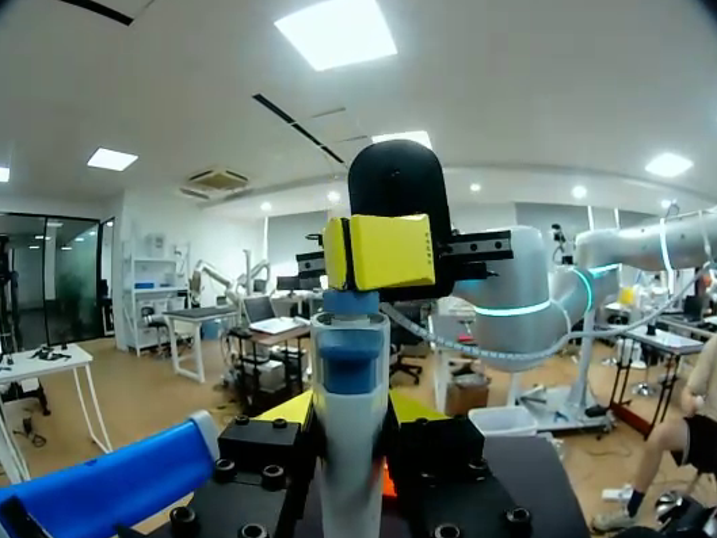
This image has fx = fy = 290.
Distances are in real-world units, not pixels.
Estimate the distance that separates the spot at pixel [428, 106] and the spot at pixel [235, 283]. ~2.50 meters
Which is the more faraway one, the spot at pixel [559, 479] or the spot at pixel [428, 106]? the spot at pixel [428, 106]
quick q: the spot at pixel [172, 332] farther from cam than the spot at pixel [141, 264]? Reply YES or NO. NO
